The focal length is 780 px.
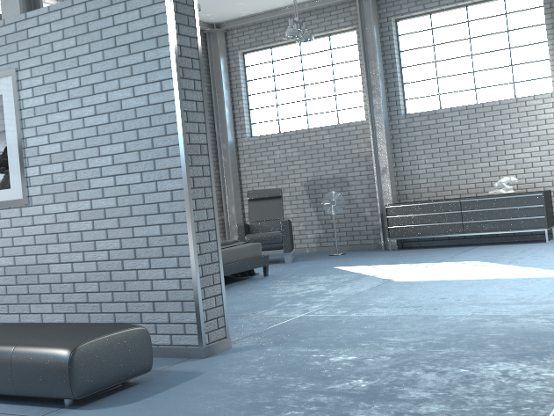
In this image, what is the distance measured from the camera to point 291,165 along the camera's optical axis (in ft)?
42.3

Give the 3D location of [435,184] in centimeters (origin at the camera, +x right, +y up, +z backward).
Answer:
(236, 36, -1171)

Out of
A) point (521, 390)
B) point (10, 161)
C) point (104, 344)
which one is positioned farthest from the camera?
point (10, 161)

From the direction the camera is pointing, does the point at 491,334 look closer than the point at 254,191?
Yes

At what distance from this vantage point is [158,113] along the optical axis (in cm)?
506

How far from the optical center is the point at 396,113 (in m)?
11.9

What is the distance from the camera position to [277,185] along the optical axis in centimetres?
1304

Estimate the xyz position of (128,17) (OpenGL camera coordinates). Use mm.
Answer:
(-993, 1275, -5131)

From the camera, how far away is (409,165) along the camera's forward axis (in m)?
11.9

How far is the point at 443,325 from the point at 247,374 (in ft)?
5.18

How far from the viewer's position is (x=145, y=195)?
5.15 m

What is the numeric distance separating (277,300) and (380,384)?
3494 mm

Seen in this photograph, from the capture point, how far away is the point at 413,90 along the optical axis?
12.0m

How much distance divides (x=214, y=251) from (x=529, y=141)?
23.4ft

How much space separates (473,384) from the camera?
3777 millimetres

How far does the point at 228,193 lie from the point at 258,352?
8.36 m

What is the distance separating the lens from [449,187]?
11602mm

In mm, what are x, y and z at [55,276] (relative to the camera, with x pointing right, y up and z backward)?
(-1601, -495, -5607)

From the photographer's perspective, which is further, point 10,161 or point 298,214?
point 298,214

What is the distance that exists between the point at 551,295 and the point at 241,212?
7628 millimetres

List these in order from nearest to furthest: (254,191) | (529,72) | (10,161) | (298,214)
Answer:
(10,161), (529,72), (254,191), (298,214)

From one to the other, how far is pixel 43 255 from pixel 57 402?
1.71 m

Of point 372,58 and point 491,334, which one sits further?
point 372,58
